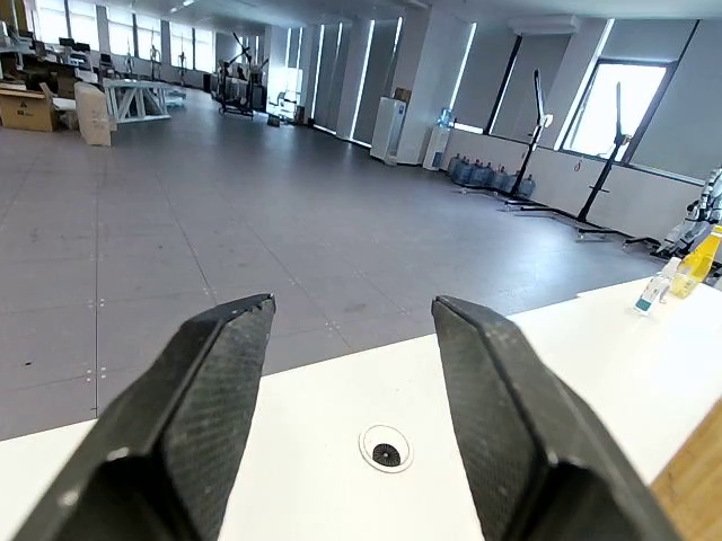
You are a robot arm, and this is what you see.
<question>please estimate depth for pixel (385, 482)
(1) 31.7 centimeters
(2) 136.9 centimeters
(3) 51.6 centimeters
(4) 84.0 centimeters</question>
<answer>1</answer>
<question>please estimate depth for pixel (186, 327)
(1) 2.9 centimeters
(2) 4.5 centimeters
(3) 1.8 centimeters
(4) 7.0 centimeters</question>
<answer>4</answer>
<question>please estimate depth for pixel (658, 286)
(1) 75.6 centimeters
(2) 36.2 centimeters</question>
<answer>1</answer>
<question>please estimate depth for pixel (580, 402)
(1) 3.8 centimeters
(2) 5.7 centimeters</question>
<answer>2</answer>
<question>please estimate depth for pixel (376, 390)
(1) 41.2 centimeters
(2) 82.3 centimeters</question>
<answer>1</answer>
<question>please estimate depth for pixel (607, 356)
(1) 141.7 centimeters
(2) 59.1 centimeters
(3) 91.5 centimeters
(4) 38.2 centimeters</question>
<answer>2</answer>
